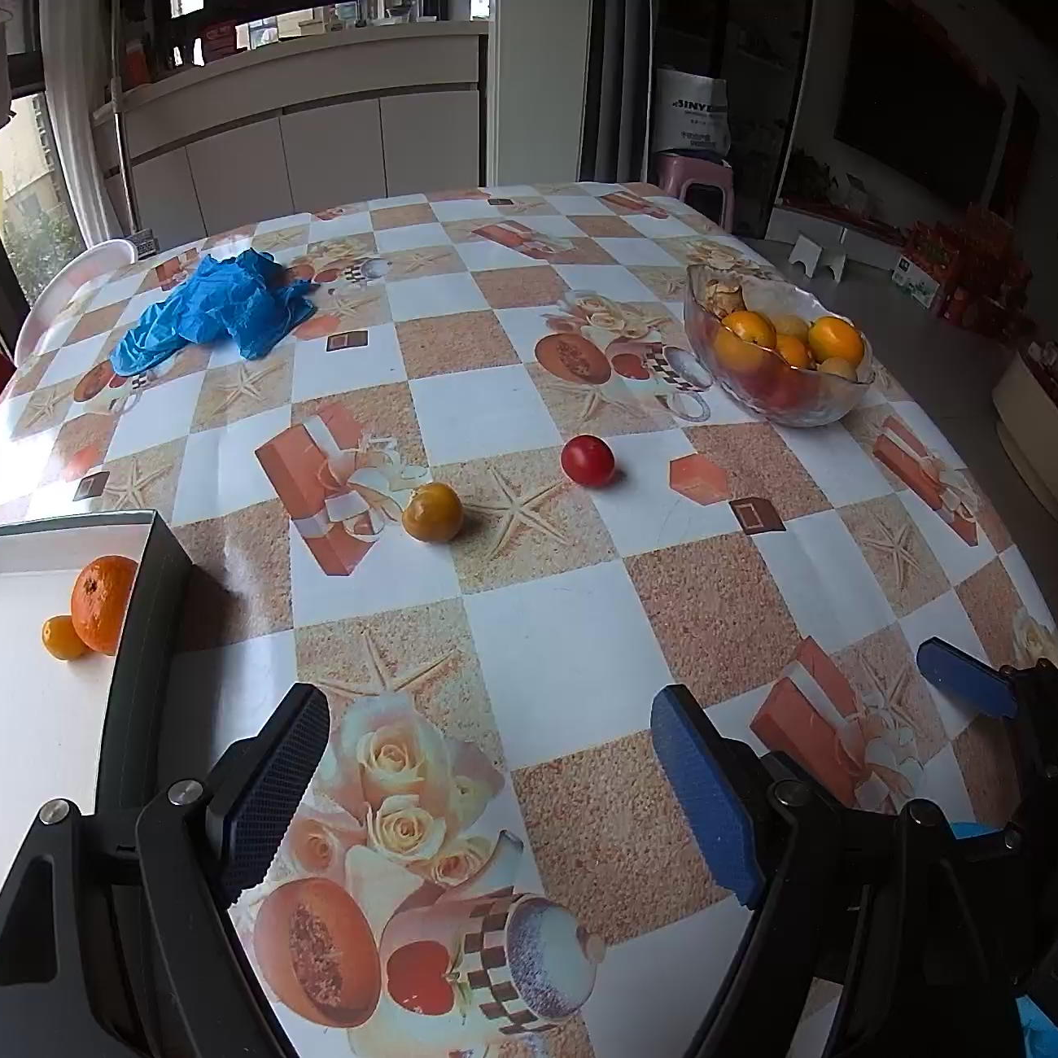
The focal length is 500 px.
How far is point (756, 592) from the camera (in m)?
0.19
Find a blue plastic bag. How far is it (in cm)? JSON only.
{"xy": [242, 299], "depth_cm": 27.6}
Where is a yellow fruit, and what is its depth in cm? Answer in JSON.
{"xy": [830, 339], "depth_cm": 22.5}
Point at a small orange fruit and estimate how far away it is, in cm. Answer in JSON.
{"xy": [102, 589], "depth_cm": 14.6}
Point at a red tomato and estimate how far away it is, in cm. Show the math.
Location: (586, 456)
Edges: (561, 461), (614, 461)
Size in pixels = 614 - 561 = 53 px
Physical size ~ 2.2 cm
Distance from the camera = focal length * physical size / size in pixels = 500 * 2.2 / 53 = 20.8 cm
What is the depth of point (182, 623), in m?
0.18
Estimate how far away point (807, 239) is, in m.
1.63
